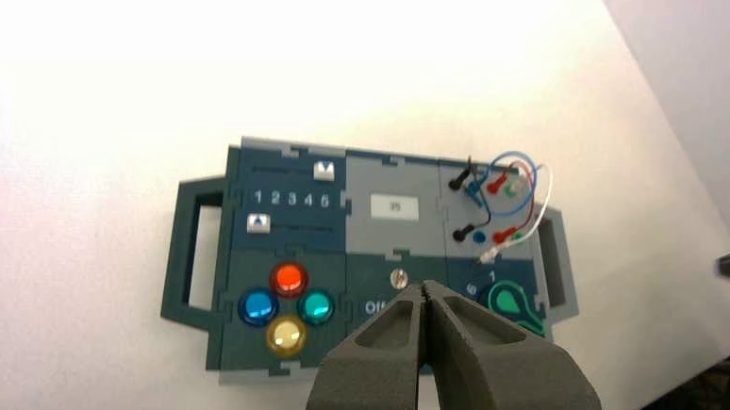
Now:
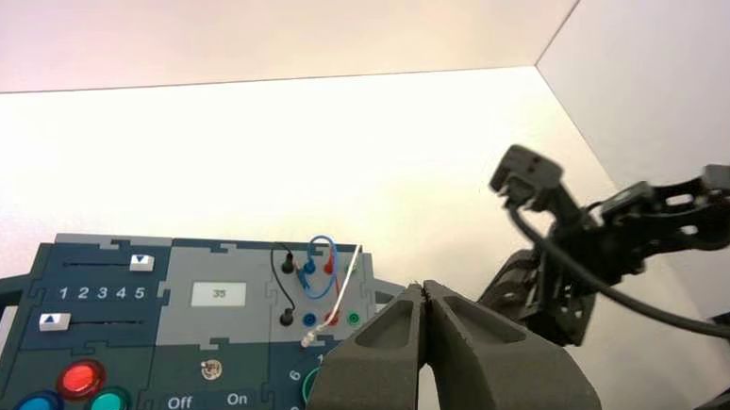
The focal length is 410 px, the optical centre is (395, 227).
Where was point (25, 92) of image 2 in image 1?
out of view
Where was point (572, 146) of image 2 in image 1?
[622, 66]
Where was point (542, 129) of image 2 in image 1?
[589, 45]
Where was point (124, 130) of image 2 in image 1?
[115, 23]
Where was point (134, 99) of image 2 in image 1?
out of view
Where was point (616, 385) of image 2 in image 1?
[647, 327]
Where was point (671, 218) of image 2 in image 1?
moved
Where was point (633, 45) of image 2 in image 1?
out of view
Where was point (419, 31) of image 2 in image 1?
out of view
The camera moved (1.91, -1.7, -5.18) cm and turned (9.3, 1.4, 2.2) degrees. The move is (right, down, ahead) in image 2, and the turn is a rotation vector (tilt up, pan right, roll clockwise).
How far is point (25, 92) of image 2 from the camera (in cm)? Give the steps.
Match in image 1: out of view, so can't triangulate
Depth by eye ≈ 53.6 cm
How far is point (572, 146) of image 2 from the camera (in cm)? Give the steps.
Match in image 1: (622, 66)
Lens distortion: small
With the camera's turn undone = (622, 66) rotated by (-9.3, -1.4, -2.2) degrees = (594, 133)
Shift in x = 594 - 572 = 22 px
Pixels from centre = 594 - 395 = 199 px
Depth = (focal length × move right - pixels from centre × move ahead) / shift = (410 × 1.91 - 199 × (-5.18)) / 22 = (783.1 - (-1030.82)) / 22 = 1813.92 / 22 = 82.5 cm
